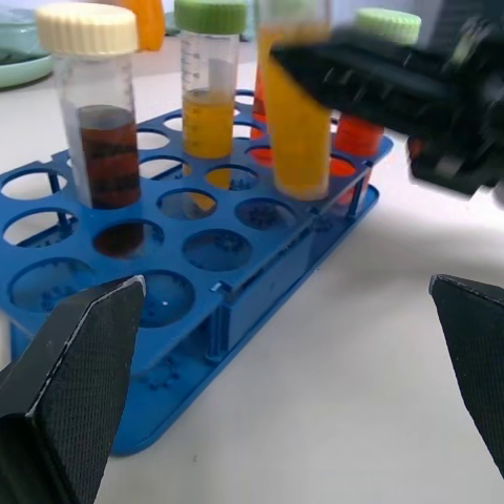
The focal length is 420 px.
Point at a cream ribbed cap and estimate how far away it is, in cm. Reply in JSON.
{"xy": [71, 28], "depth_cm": 13.8}
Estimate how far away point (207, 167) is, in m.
0.227
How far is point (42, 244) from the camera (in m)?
0.211
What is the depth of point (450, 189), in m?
0.175
